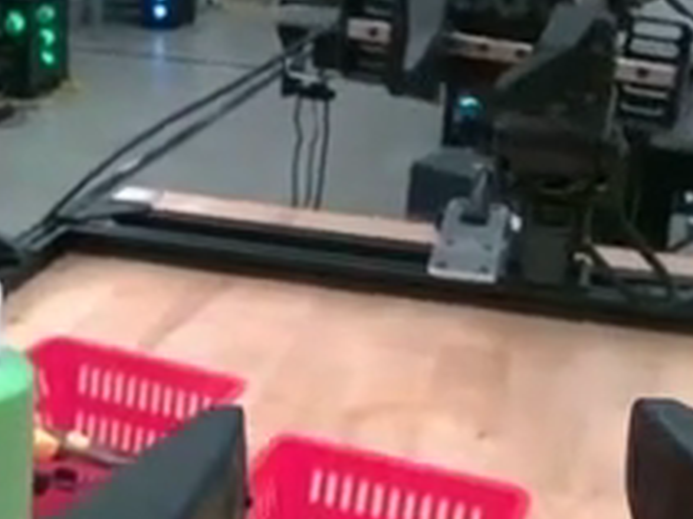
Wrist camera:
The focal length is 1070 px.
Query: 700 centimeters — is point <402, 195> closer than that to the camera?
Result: Yes.
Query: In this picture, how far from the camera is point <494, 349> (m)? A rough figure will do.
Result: Around 0.70 meters.
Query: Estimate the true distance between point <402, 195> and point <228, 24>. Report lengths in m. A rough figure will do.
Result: About 2.78 meters apart.
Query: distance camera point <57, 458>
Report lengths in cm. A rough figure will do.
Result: Looks like 45 centimeters.
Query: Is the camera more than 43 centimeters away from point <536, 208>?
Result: Yes.
